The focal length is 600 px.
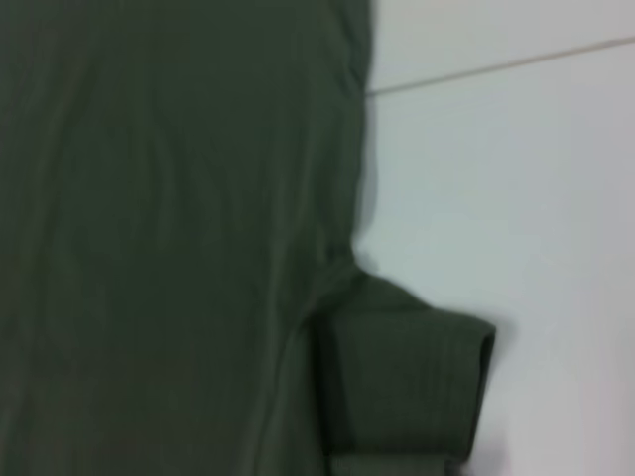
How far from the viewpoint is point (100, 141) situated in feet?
1.567

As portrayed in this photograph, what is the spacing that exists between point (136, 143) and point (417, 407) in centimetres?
29.3

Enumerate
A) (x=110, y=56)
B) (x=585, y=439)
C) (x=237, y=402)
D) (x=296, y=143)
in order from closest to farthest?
(x=585, y=439), (x=237, y=402), (x=296, y=143), (x=110, y=56)

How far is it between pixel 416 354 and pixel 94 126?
0.328 metres

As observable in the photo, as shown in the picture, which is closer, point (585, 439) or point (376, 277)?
point (585, 439)

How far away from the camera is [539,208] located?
327 mm

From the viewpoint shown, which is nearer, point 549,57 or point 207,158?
point 549,57

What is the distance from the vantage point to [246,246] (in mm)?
382

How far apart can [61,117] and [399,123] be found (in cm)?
29.8

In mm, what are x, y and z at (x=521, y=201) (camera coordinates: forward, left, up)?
(333, -109, 21)

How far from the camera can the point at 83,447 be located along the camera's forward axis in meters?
0.358

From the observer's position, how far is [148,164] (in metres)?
0.447

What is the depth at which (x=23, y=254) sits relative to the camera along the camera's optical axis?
0.449 metres

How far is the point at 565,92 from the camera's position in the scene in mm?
351

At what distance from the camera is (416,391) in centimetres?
30.9

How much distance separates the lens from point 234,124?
1.424 feet

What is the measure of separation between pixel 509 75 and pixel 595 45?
5.0 cm

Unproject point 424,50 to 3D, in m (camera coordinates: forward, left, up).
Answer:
(0.401, -0.067, 0.126)

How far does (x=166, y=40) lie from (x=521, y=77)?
296 millimetres

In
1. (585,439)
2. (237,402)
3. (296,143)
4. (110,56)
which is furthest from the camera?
(110,56)

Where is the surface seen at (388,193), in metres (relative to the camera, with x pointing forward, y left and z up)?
(0.364, -0.039, 0.027)

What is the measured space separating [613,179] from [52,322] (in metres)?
0.358

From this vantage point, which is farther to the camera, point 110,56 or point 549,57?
point 110,56
